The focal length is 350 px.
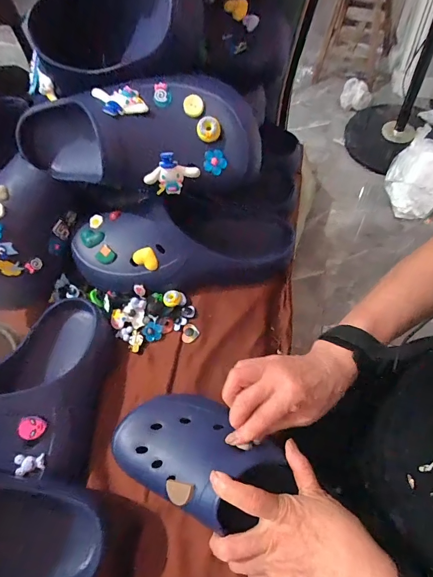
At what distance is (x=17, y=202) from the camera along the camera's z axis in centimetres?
47.0

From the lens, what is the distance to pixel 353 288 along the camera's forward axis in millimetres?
1200

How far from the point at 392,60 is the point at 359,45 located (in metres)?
0.165

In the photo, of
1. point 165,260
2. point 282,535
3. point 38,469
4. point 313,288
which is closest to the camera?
point 282,535

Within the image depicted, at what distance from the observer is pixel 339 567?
23.4cm

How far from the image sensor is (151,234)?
1.533 feet

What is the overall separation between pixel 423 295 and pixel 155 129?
0.340m

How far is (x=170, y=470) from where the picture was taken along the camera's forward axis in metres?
0.321

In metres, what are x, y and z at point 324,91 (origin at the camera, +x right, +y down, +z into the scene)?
(0.506, -0.888, 1.692)

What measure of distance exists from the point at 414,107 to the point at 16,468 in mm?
1800

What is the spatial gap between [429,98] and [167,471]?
1831mm

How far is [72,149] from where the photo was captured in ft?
1.613

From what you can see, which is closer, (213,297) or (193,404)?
(193,404)

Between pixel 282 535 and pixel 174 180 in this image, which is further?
pixel 174 180

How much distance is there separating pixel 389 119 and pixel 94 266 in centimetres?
148.1

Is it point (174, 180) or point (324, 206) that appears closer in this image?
point (174, 180)

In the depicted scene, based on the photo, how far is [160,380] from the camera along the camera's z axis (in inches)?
17.07

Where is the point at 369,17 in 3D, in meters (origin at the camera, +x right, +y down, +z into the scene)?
(0.688, -1.176, 1.652)

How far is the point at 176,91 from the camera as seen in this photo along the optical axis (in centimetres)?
40.5

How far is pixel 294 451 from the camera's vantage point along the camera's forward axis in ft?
1.032

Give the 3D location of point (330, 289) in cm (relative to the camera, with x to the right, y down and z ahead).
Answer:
(41.1, 1.2, 121.6)

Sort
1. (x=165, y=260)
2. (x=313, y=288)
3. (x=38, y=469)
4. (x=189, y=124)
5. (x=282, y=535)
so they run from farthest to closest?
1. (x=313, y=288)
2. (x=165, y=260)
3. (x=189, y=124)
4. (x=38, y=469)
5. (x=282, y=535)

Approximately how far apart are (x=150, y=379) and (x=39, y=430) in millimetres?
129
